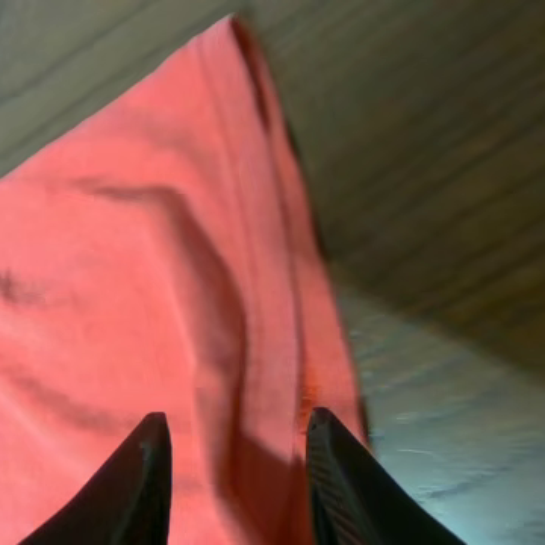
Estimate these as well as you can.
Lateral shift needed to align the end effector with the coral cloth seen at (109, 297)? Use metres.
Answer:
left: 0.048 m
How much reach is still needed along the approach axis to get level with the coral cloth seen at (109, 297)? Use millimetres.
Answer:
95 mm
